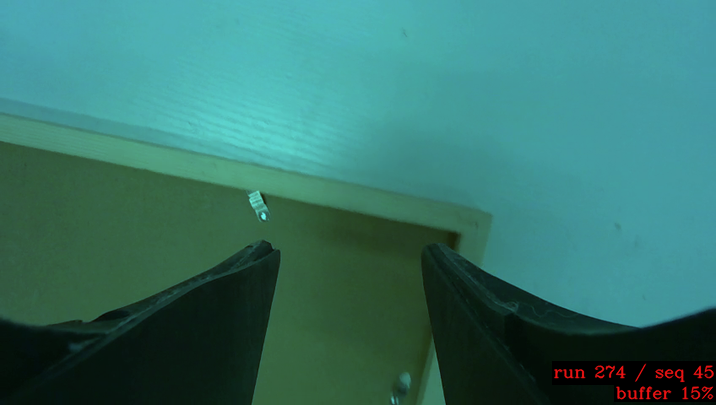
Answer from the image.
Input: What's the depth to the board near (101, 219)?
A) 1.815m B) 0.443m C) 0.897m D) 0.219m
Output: D)
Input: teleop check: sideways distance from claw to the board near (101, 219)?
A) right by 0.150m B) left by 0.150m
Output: B)
